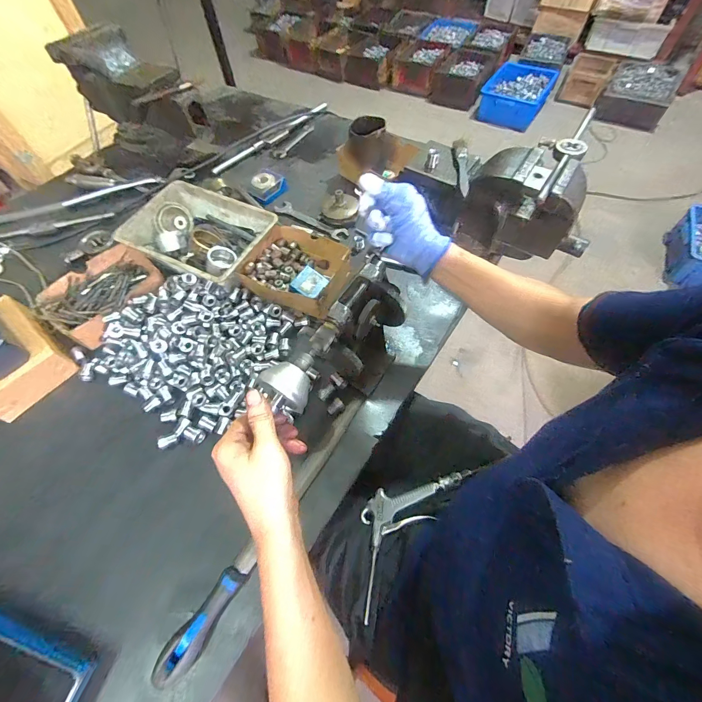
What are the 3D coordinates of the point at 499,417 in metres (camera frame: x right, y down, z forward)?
(0.476, 0.213, 1.084)

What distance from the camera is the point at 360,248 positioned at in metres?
0.646

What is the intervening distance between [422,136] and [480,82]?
433mm

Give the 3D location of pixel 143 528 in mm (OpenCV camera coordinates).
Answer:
(-263, 226, 430)

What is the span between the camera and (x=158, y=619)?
15.16 inches

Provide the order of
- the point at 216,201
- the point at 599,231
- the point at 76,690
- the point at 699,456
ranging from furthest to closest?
the point at 599,231
the point at 216,201
the point at 76,690
the point at 699,456

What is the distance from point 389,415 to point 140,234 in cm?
55.6

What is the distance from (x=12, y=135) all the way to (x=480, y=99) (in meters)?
2.391

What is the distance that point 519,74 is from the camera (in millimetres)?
2076

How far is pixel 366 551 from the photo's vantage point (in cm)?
50.9

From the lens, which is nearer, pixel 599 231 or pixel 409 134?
pixel 599 231

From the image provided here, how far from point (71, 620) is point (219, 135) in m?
0.989

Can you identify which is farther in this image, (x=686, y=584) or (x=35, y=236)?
(x=35, y=236)

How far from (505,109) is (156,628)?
105.31 inches

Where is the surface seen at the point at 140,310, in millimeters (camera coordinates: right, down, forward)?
(-342, -65, 549)

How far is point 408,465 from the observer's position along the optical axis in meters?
0.570

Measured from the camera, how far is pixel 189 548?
0.418 metres

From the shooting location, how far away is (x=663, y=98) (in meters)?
1.930

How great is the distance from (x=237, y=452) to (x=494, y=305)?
34.3 centimetres

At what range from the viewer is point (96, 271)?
1.987ft

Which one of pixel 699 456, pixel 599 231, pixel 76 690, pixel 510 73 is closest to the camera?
pixel 699 456

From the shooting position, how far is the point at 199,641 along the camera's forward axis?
1.159 feet

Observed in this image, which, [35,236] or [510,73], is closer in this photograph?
[35,236]
